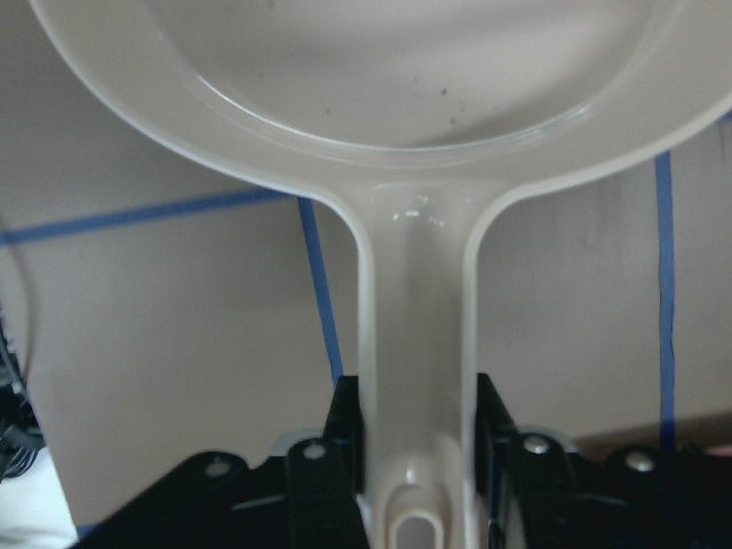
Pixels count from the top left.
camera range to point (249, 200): 38.0cm
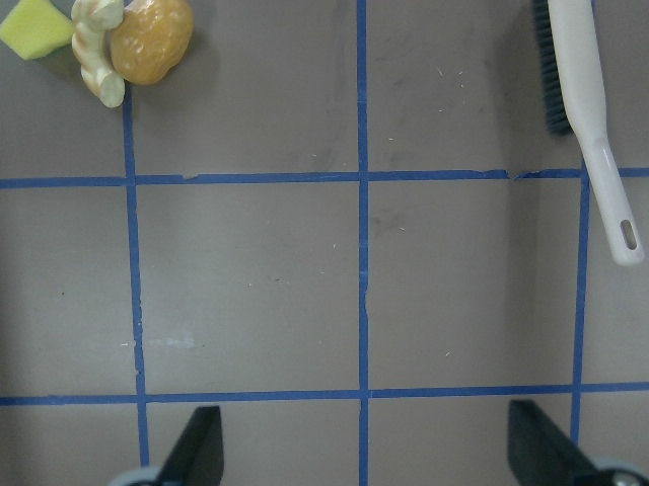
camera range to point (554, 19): 43.7cm
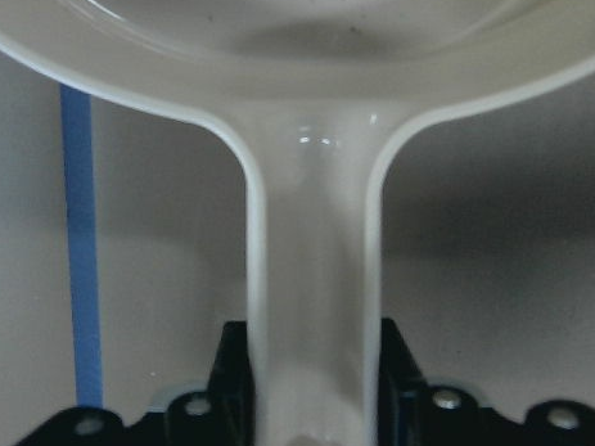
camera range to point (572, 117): 20.4cm
